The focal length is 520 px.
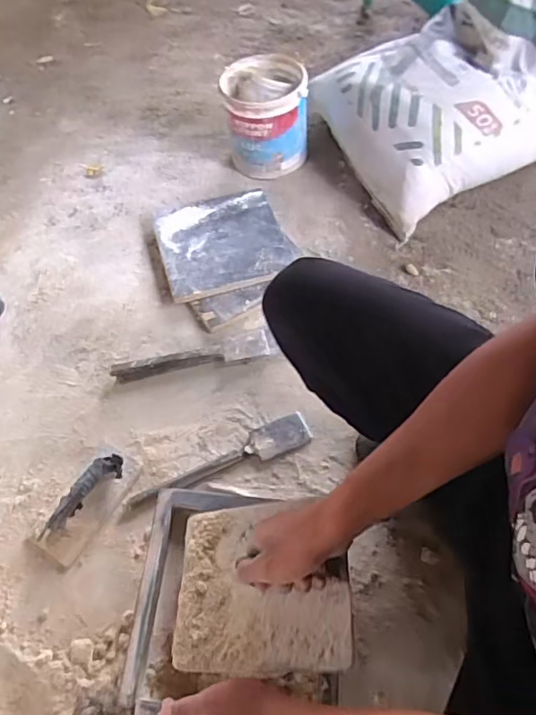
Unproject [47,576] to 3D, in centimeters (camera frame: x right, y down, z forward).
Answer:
(-32.3, 31.7, 77.4)

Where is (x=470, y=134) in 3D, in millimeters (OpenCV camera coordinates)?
(378, -421, 973)

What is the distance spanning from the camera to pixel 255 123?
1031mm

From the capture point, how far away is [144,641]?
62.1 cm

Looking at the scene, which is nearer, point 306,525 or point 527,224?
point 306,525

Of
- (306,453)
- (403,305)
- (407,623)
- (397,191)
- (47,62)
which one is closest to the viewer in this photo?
(403,305)

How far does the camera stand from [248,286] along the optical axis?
986mm

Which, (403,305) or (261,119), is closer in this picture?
(403,305)

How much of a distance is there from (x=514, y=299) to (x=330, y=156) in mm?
517

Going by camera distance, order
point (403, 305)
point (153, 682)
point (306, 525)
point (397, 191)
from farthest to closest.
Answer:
point (397, 191) → point (153, 682) → point (403, 305) → point (306, 525)

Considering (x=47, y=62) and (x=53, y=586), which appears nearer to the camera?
(x=53, y=586)

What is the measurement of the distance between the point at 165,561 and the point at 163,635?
0.269 feet

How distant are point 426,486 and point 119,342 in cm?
65.2

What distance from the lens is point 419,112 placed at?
97.6cm

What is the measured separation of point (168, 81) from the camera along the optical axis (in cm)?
131.4

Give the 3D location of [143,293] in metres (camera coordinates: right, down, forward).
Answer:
(-0.241, -0.126, 0.999)

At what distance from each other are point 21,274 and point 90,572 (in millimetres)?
586

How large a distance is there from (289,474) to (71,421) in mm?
378

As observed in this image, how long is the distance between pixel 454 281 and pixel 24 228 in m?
0.89

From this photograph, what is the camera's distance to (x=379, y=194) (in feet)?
3.48

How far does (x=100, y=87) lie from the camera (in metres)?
1.36

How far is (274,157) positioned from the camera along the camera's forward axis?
1110 millimetres

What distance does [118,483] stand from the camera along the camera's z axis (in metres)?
0.82
